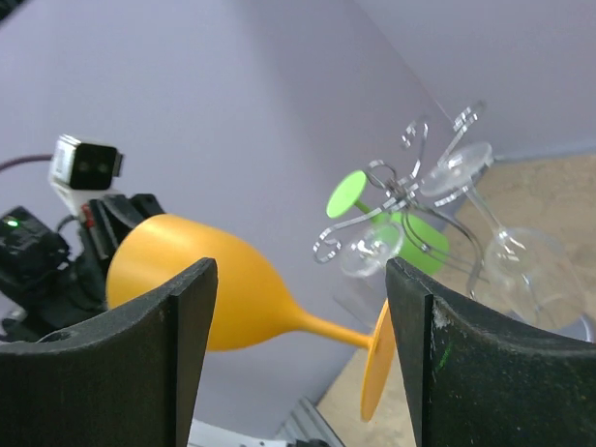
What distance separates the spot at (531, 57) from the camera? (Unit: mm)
About 676 millimeters
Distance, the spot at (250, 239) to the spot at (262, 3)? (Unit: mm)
About 492 millimeters
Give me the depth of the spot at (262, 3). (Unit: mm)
About 788 millimeters
